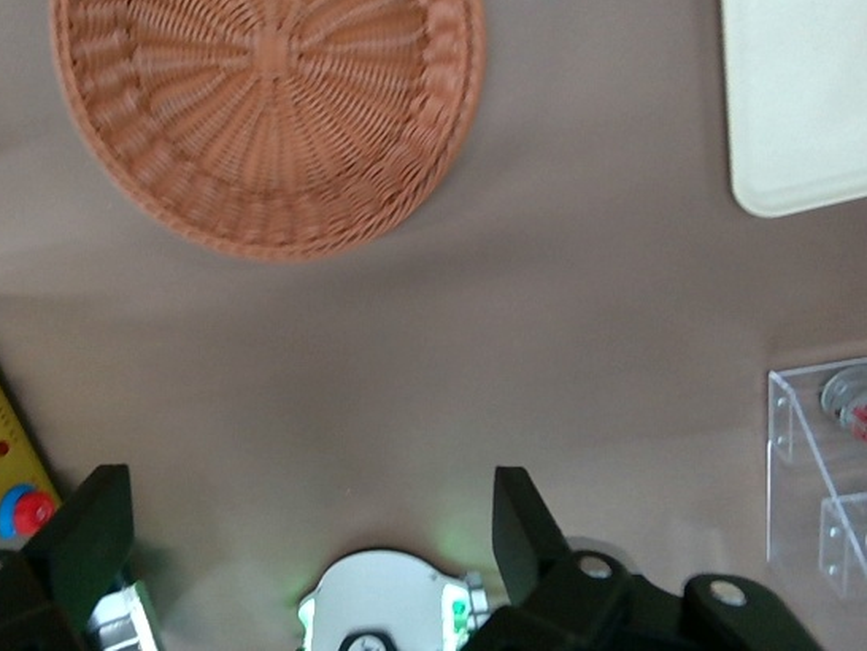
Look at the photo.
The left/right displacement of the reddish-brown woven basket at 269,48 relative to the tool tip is 5.5 cm left.
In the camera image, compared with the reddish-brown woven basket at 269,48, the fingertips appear lower.
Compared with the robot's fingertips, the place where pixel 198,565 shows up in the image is lower.
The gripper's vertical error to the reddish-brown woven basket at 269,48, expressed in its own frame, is 17.0 cm up.
